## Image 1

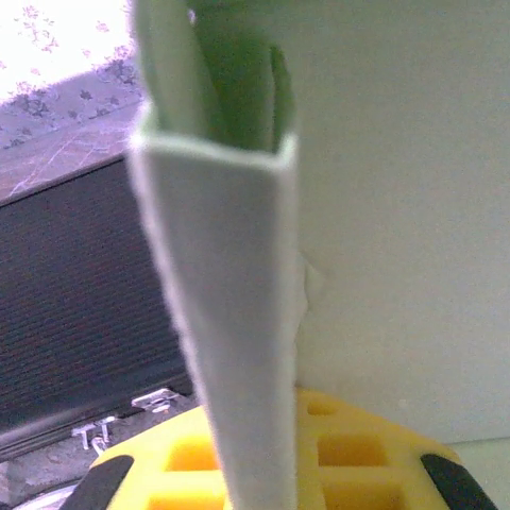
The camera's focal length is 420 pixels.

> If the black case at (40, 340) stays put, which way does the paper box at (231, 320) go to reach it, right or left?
left
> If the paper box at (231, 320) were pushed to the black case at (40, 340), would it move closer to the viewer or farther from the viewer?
farther
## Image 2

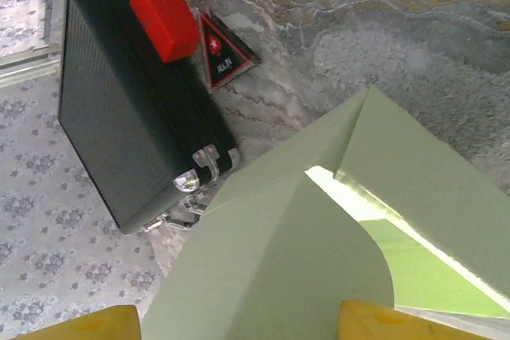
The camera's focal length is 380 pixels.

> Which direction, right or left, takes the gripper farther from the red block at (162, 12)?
right
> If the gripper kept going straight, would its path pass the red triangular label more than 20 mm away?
Yes.
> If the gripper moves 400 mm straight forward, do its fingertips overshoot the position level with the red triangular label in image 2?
Yes.
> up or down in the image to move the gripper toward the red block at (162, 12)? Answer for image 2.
up
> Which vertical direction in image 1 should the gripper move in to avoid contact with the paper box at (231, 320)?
down
